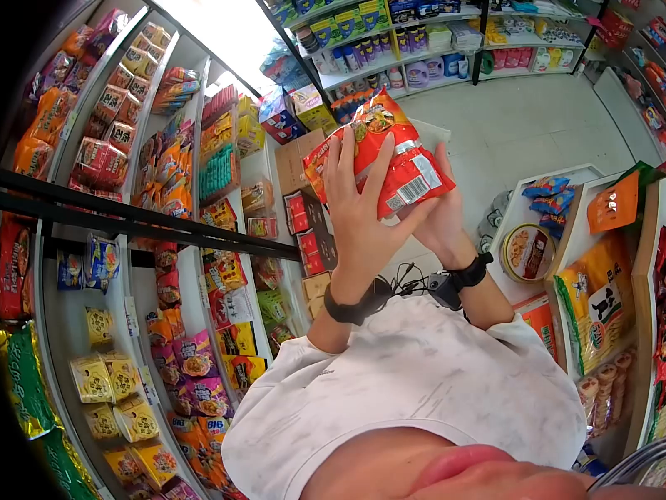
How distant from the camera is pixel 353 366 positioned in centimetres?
29.6

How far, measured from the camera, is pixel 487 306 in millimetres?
337

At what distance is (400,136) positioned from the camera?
0.839ft

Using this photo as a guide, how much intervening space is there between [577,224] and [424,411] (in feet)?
2.465

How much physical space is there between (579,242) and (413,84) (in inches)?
64.00

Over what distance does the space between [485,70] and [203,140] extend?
81.49 inches

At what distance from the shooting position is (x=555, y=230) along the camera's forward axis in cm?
82.1

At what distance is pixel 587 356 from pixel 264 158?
5.888 ft

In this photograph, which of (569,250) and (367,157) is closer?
(367,157)

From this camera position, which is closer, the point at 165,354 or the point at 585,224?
the point at 585,224

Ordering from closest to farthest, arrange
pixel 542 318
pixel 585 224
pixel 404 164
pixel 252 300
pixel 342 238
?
1. pixel 404 164
2. pixel 342 238
3. pixel 585 224
4. pixel 542 318
5. pixel 252 300

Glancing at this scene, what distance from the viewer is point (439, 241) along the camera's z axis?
31.3cm

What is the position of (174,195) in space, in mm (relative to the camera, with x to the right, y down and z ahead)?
(-588, -198, 793)

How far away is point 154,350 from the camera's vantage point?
0.734 metres

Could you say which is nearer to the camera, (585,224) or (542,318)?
(585,224)

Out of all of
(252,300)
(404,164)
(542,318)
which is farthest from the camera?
(252,300)

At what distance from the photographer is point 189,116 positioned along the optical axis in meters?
0.965

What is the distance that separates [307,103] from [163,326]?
5.181 ft

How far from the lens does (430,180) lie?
0.862ft

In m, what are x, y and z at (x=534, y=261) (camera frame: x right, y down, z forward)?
(0.817, 0.045, 0.807)

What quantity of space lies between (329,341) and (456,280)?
22.0 cm

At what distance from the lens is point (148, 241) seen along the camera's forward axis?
0.830 metres

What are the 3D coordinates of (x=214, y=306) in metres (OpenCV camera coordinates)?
(-0.533, 0.241, 1.034)
